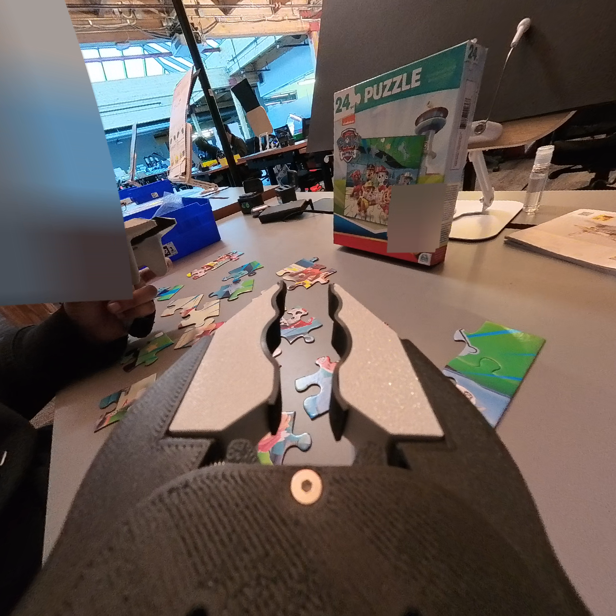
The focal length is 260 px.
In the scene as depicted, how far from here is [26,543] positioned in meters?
0.194

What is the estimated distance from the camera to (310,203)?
0.685m

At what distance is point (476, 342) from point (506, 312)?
2.15 inches

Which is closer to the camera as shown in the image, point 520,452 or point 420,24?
point 520,452

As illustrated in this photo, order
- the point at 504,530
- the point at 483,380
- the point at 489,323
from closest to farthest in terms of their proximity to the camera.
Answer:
the point at 504,530, the point at 483,380, the point at 489,323

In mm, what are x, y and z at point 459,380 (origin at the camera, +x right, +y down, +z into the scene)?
(117, 56, 200)

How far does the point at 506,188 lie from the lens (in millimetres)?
2379

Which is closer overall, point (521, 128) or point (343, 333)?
point (343, 333)

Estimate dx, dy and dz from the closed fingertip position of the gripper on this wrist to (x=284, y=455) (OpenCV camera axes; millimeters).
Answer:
(-17, 120, 32)

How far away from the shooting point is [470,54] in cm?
23.8

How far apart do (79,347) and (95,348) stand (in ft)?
0.050

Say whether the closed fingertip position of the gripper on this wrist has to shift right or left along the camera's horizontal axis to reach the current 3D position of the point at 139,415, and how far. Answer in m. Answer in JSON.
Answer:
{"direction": "left", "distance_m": 0.044}

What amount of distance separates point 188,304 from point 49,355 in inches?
6.63

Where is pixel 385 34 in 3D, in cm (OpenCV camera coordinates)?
(10.8, -38.2, 36.1)

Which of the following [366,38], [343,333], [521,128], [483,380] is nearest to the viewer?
[343,333]

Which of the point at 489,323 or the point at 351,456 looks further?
the point at 489,323

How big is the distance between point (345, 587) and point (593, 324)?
0.291 m

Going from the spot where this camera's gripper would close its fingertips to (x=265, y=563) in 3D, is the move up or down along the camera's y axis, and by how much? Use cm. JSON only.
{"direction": "down", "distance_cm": 5.5}

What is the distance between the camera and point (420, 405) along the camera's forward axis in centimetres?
7.0

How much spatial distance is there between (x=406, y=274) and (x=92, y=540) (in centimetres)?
35.0

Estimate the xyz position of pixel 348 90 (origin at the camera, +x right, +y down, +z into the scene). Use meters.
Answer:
(0.053, -0.287, 0.341)

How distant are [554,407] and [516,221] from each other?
33.2 cm

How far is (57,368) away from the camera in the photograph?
0.316 meters

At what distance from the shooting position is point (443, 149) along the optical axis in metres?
0.273

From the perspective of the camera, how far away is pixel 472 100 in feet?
0.867

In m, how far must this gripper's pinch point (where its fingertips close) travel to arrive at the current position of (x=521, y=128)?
0.308

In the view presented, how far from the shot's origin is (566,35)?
0.235m
